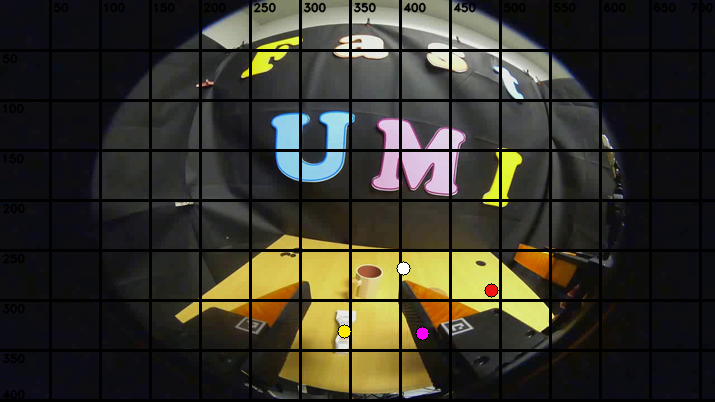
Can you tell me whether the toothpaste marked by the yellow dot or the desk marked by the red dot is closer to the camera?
The toothpaste
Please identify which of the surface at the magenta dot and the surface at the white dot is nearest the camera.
The surface at the magenta dot
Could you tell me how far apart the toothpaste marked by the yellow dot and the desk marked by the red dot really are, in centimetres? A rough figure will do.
55 centimeters
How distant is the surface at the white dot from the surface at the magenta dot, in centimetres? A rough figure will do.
64 centimeters
